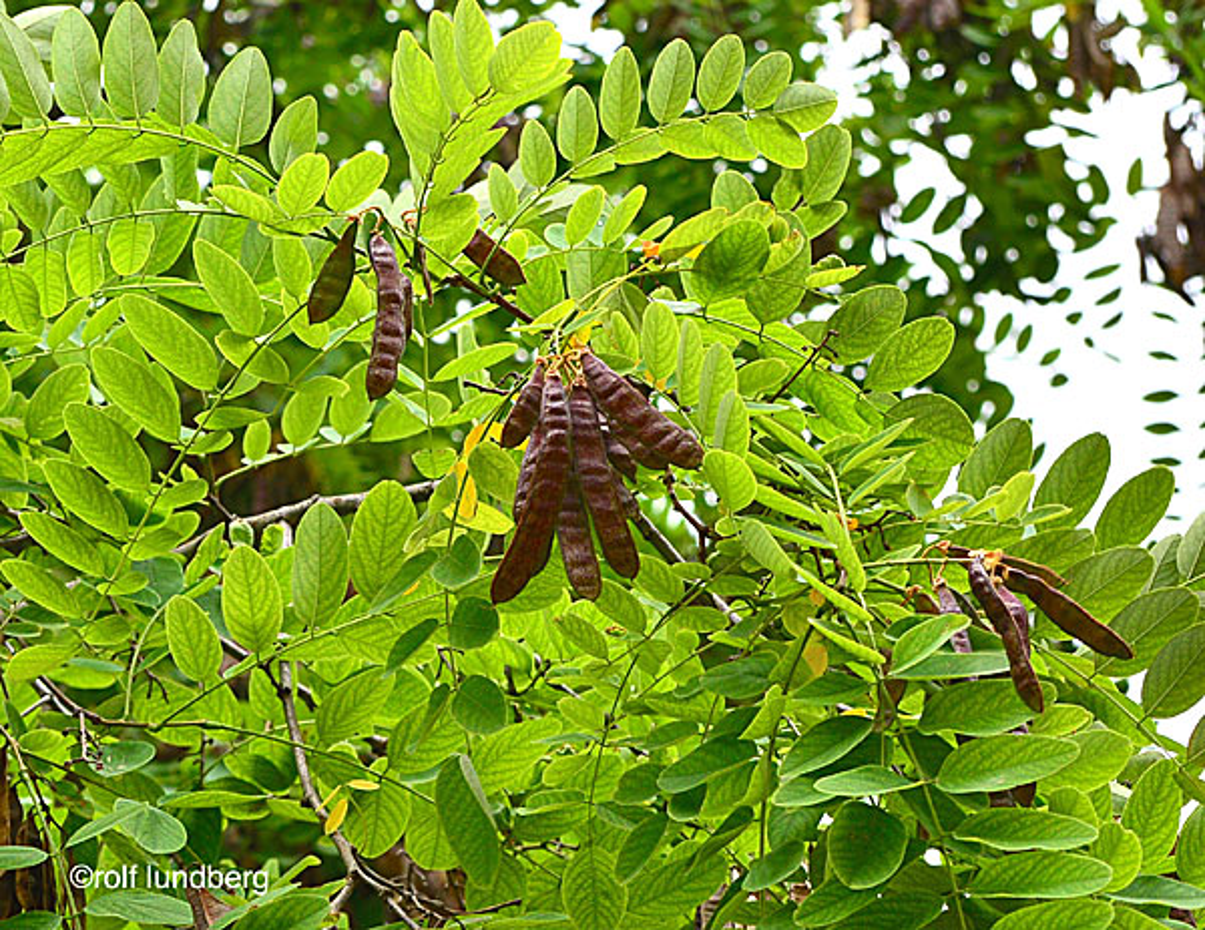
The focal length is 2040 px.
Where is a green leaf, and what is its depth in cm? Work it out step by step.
Pixel: (1025, 830)
Edge pixels: (954, 830), (1095, 832)
Apparent span = √((1095 − 954)² + (832 − 830)²) = 141 px
True span ≈ 4.5 cm
Depth = focal length × true span ÷ apparent span = 2040 × 4.5 ÷ 141 = 65.1 cm
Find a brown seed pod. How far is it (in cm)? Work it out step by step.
Pixel: (539, 499)
Edge pixels: (513, 597), (559, 376)
Apparent span = √((559 − 513)² + (597 − 376)²) = 226 px
True span ≈ 7.4 cm
Depth = focal length × true span ÷ apparent span = 2040 × 7.4 ÷ 226 = 66.8 cm
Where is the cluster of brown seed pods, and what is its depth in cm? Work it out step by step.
Pixel: (581, 471)
Edge pixels: (513, 597), (607, 366)
Apparent span = √((607 − 513)² + (597 − 366)²) = 249 px
True span ≈ 8.3 cm
Depth = focal length × true span ÷ apparent span = 2040 × 8.3 ÷ 249 = 68.0 cm
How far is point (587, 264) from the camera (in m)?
0.88
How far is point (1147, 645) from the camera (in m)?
0.77
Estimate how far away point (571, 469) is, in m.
0.67
